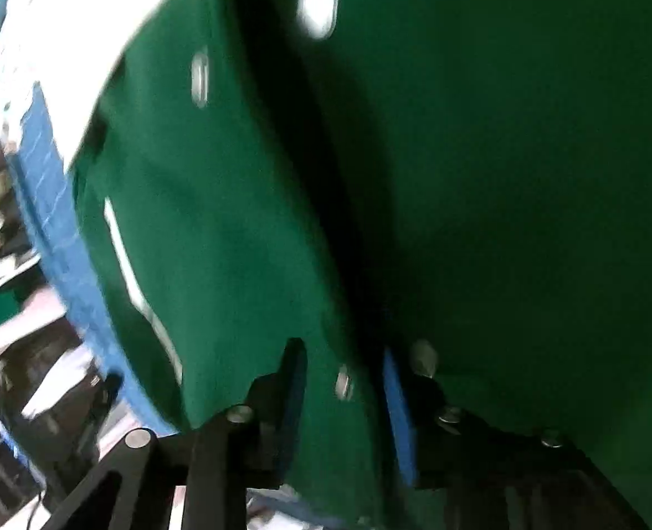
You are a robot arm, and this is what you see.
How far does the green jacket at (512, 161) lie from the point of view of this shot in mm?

73

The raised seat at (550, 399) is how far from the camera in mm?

Not in this picture.

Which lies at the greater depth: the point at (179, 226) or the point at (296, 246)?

point at (179, 226)

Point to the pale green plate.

Can't see any pale green plate.

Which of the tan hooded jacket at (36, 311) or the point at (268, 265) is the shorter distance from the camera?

No tan hooded jacket visible.

